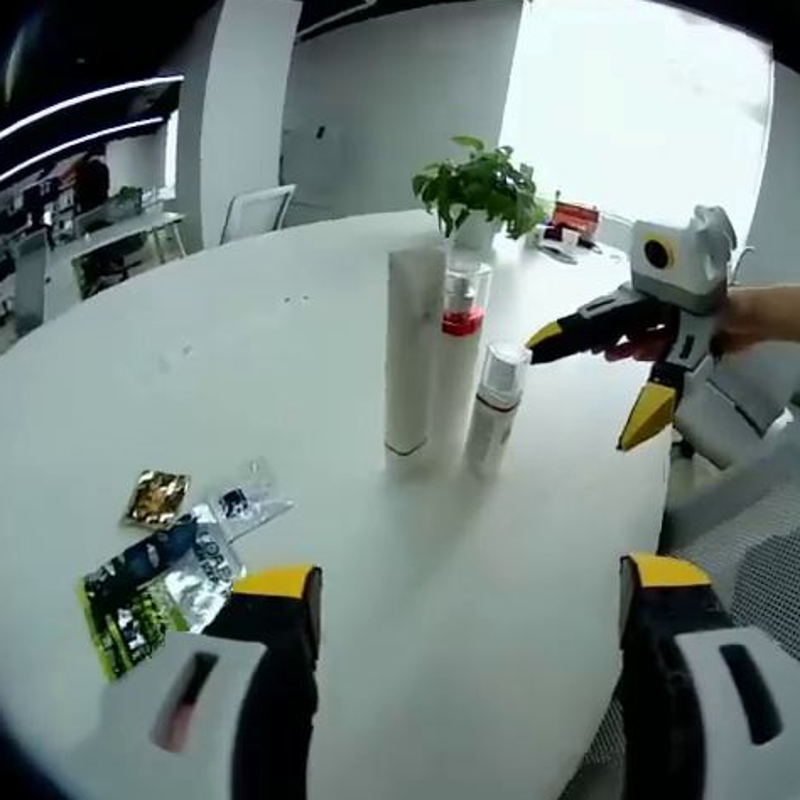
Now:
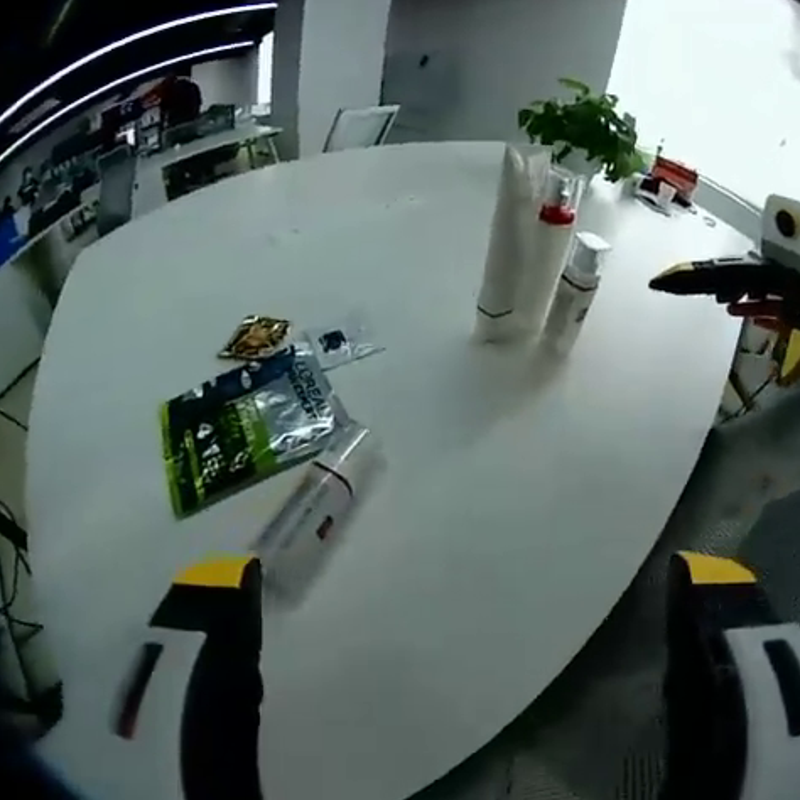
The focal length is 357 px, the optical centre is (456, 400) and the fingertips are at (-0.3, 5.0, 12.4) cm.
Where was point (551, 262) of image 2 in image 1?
[460, 374]
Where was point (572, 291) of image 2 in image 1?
[492, 413]
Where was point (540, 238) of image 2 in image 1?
[445, 351]
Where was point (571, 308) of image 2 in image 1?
[492, 431]
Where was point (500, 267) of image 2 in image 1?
[403, 395]
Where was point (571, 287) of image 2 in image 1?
[489, 409]
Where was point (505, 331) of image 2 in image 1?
[421, 460]
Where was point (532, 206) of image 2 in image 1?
[432, 320]
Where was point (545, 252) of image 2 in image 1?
[453, 364]
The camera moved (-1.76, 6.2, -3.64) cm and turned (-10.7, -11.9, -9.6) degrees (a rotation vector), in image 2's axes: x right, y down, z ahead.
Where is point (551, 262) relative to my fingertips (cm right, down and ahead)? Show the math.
In image 1: (460, 374)
Lens distortion: too large to triangulate
Depth by eye ≈ 30.6 cm
Right of the camera ≈ 8.8 cm
Down from the camera ≈ -12.8 cm
Offset = (right, down, depth) - fingertips = (8.8, -12.8, 30.6) - (-0.3, 5.0, 12.4) = (9.1, -17.8, 18.2) cm
Is that point where the fingertips would close? no
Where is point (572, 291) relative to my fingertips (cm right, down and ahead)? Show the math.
In image 1: (492, 413)
Lens distortion: too large to triangulate
Depth by eye ≈ 28.4 cm
Right of the camera ≈ 10.0 cm
Down from the camera ≈ -9.3 cm
Offset = (right, down, depth) - fingertips = (10.0, -9.3, 28.4) - (-0.3, 5.0, 12.4) = (10.3, -14.3, 16.0) cm
Is that point where the fingertips would close? no
